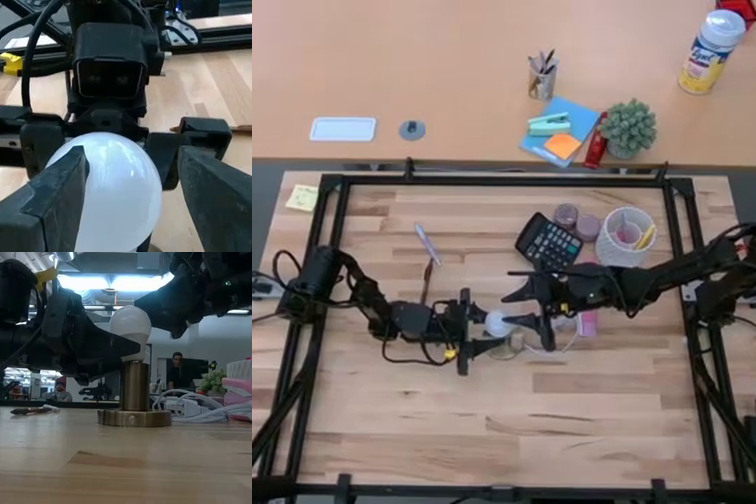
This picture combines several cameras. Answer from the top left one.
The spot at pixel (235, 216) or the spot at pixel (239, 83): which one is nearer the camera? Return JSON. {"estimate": "spot at pixel (235, 216)"}
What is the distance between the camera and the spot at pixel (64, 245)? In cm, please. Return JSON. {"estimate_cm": 8}
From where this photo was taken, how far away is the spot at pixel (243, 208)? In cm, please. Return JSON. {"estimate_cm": 7}
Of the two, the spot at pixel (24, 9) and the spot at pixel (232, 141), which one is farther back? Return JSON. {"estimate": "spot at pixel (24, 9)"}
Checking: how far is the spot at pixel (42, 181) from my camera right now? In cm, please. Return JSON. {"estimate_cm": 7}
